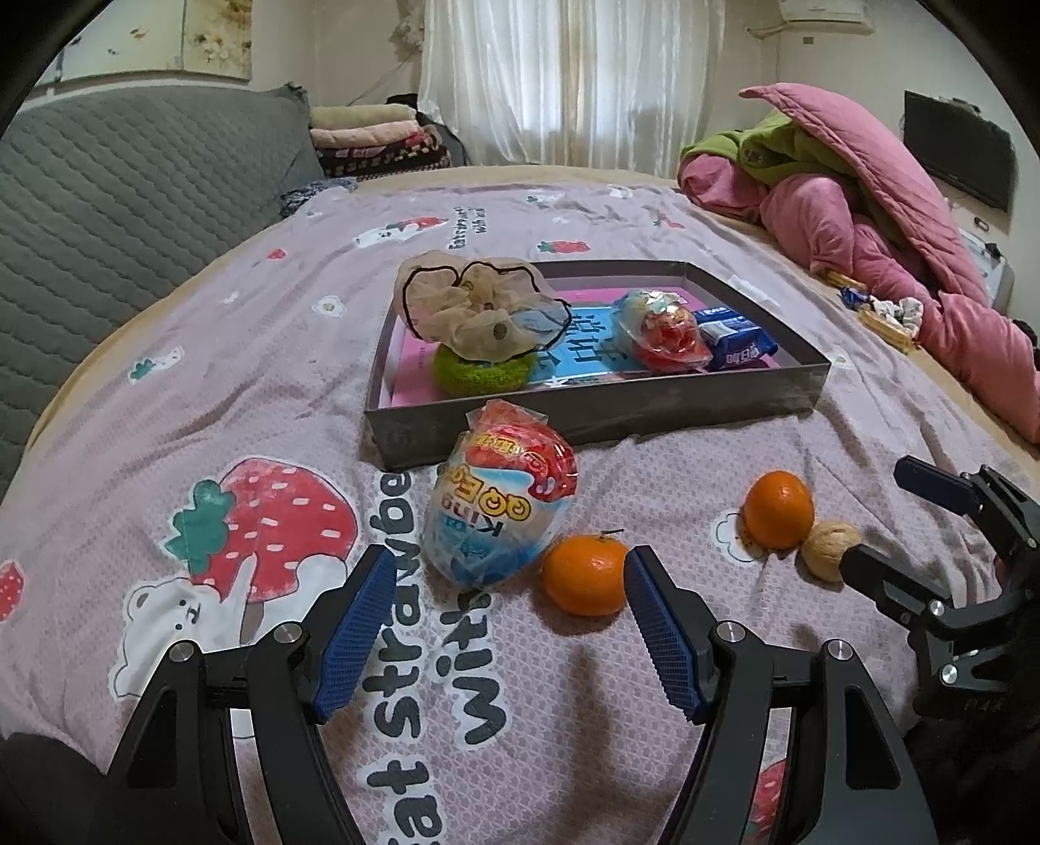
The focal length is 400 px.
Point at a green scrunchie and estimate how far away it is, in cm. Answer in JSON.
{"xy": [460, 377], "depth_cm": 22.4}
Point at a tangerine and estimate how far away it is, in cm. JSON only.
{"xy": [778, 511], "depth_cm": 15.6}
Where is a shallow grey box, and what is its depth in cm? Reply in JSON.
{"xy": [413, 435], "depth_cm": 19.6}
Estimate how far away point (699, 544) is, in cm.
17.0
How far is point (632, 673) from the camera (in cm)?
12.7
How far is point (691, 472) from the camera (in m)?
0.196
